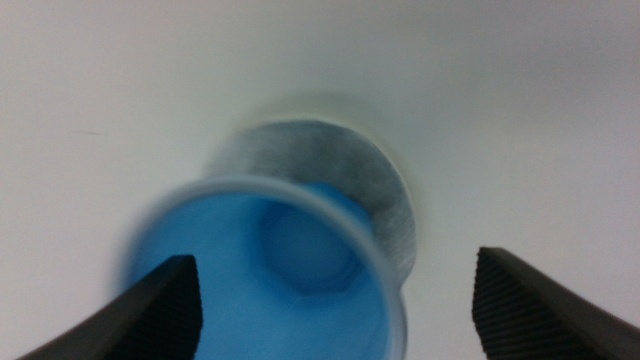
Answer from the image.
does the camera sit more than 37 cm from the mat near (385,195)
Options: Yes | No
No
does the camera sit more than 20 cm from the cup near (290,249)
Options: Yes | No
No
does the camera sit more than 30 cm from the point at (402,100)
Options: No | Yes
No
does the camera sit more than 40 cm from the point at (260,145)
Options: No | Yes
No
